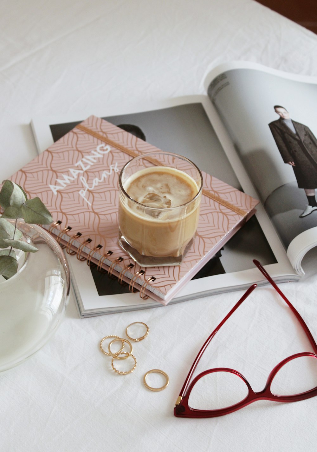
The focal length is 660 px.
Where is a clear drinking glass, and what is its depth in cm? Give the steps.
Location: (158, 207)
Edges: (152, 266), (164, 152)
Size in pixels = sqrt((164 - 152)^2 + (266 - 152)^2) = 115 px
True size ≈ 10.5 cm
Distance = focal length * true size / size in pixels = 660 * 10.5 / 115 = 60.3 cm
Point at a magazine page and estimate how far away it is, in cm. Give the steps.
Location: (214, 161)
Edges: (129, 114), (281, 280)
Size in pixels = sqrt((281 - 129)^2 + (280 - 114)^2) = 225 px
True size ≈ 25.7 cm
Distance = focal length * true size / size in pixels = 660 * 25.7 / 225 = 75.4 cm
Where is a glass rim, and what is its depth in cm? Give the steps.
Location: (168, 154)
Edges: (119, 177), (202, 184)
Size in pixels = sqrt((202 - 119)^2 + (184 - 177)^2) = 83 px
True size ≈ 7.3 cm
Distance = focal length * true size / size in pixels = 660 * 7.3 / 83 = 58.0 cm
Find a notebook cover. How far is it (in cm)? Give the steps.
Location: (97, 204)
Edges: (32, 161), (218, 249)
Size in pixels = sqrt((218 - 32)^2 + (249 - 161)^2) = 206 px
True size ≈ 21.4 cm
Distance = focal length * true size / size in pixels = 660 * 21.4 / 206 = 68.6 cm
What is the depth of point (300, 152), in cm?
71.9
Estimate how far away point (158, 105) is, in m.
0.815
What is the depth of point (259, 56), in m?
0.891
